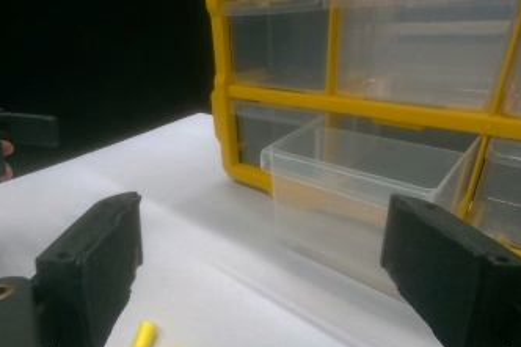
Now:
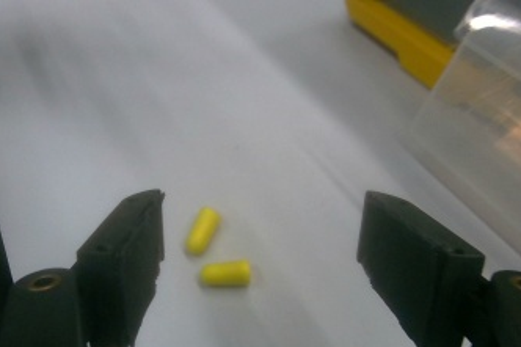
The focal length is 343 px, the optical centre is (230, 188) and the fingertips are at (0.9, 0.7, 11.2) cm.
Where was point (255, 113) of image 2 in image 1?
[175, 251]
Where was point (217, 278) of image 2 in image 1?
out of view
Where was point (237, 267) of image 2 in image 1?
out of view
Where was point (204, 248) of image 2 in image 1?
out of view
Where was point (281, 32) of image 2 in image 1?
[186, 197]
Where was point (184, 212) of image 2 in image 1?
[127, 333]
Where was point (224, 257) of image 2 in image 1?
out of view
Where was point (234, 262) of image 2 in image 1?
out of view
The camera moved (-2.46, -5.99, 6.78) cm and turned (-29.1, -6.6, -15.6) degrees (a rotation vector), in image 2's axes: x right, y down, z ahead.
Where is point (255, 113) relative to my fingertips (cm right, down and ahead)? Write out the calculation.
In image 1: (175, 251)
Lens distortion: small
With the camera's turn undone = (175, 251) rotated by (29.1, 6.6, 15.6) degrees = (223, 62)
Shift in y = 62 − 113 = -51 px
Pixels from centre = 62 − 188 = -126 px
Depth = (focal length × move down − pixels from centre × move ahead) / shift = (343 × (-5.99) − (-126) × 6.78) / (-51) = (-2054.57 − (-854.28)) / (-51) = -1200.29 / (-51) = 23.5 cm
Right of the camera = (x − centre x) × depth / focal length = (255 − 230) × 23.5 / 343 = 1.7 cm
Down from the camera = (y − centre y) × depth / focal length = (113 − 188) × 23.5 / 343 = -5.1 cm
From the fingertips = (right, down, depth) − fingertips = (1.7, -5.1, 23.5) − (0.9, 0.7, 11.2) = (0.8, -5.8, 12.3) cm
Is that point where the fingertips would close? no
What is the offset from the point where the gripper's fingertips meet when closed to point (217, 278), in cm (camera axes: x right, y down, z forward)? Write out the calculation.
In image 1: out of view, so can't triangulate
Depth ≈ 16.7 cm
Right of the camera = (x − centre x) × depth / focal length = (217 − 230) × 16.7 / 343 = -0.6 cm
Down from the camera = (y − centre y) × depth / focal length = (278 − 188) × 16.7 / 343 = 4.4 cm
From the fingertips = (right, down, depth) − fingertips = (-0.6, 4.4, 16.7) − (0.9, 0.7, 11.2) = (-1.5, 3.7, 5.5) cm
Is that point where the fingertips would close? no
